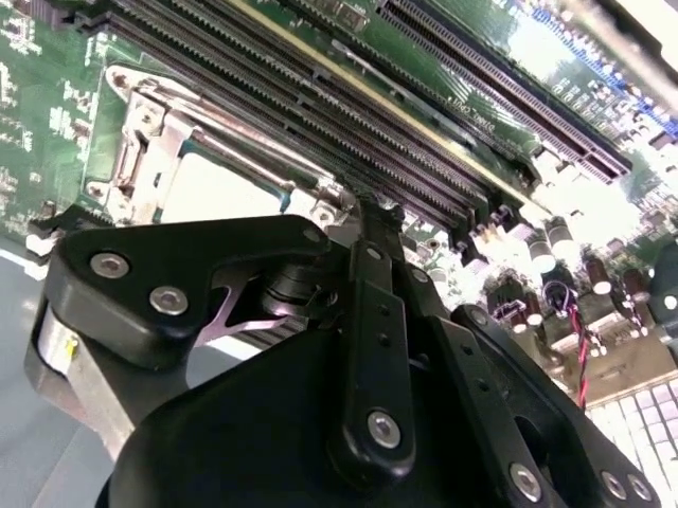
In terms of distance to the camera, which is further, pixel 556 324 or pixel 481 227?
pixel 556 324

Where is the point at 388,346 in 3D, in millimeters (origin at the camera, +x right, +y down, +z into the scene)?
(10, 18, 82)

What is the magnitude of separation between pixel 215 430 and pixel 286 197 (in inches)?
4.15

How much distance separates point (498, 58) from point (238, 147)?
8.6 cm

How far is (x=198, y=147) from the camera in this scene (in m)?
0.145

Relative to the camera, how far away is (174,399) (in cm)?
6.3

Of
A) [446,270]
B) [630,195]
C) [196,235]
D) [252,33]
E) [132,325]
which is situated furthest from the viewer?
[446,270]

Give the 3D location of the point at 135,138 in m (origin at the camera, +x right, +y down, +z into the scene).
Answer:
(-0.071, -0.040, 0.147)

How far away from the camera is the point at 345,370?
0.236 feet

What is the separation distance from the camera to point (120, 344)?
0.070 metres

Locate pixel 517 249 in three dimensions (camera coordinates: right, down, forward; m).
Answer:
(0.070, -0.001, 0.163)

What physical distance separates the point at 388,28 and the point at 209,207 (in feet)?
0.295

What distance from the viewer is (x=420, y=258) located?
0.569 feet

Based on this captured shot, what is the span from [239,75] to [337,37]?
0.032 meters

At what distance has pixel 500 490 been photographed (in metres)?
0.061

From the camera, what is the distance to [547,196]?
12.1 centimetres

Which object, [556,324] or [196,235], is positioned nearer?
[196,235]

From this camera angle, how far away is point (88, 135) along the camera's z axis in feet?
0.509

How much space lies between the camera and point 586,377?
6.82 inches

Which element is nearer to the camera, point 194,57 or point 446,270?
point 194,57

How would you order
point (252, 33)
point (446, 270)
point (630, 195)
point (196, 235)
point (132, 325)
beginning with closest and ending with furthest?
point (132, 325), point (196, 235), point (252, 33), point (630, 195), point (446, 270)

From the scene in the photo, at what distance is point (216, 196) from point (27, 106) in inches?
2.96

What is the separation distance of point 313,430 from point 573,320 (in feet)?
0.415
